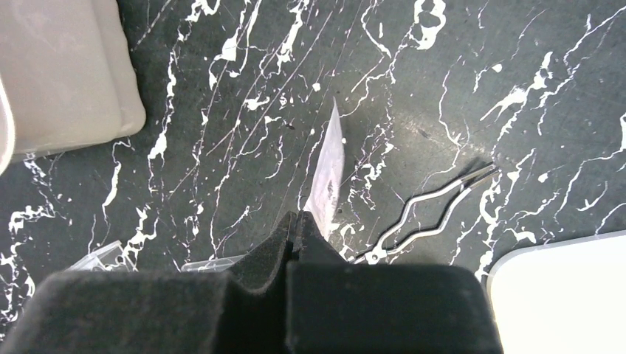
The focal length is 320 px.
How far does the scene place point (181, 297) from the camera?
3.2 cm

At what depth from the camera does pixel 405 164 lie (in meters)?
0.258

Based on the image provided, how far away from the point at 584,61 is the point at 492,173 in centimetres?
9.8

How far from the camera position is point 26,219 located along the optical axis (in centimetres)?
33.4

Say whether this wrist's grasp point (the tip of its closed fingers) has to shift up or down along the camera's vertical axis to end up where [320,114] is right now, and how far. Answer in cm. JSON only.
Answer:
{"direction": "up", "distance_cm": 7.1}

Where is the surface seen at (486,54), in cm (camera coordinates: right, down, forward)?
(12.8, -9.3, 23.5)

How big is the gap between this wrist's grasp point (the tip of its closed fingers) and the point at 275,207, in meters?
0.137

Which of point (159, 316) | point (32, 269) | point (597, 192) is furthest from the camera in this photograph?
point (32, 269)

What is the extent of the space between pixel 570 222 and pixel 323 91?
217mm

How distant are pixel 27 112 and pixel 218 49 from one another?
0.145 metres

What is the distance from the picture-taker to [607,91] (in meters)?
0.226

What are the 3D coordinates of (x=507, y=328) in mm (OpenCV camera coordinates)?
(155, 118, 253)

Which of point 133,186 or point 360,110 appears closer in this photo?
point 360,110

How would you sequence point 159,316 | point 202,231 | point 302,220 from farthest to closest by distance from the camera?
point 202,231, point 302,220, point 159,316

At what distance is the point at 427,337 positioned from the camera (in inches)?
1.16

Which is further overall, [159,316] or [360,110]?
[360,110]

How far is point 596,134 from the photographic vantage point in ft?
0.760

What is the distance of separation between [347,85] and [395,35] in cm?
5.2

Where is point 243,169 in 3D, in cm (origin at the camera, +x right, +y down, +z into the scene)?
(-6.2, -1.0, 28.3)

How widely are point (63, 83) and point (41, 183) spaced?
18.9 cm

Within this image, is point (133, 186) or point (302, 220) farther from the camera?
point (133, 186)

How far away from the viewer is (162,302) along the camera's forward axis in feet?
0.103

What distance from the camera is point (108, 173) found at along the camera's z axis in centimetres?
30.7

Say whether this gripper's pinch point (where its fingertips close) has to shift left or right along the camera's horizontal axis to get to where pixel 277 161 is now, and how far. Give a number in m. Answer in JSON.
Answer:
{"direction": "left", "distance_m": 0.023}

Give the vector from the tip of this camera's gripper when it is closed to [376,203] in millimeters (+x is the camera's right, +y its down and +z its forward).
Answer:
(61, 2, 118)

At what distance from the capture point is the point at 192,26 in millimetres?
269

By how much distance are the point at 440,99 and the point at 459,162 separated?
5.2 centimetres
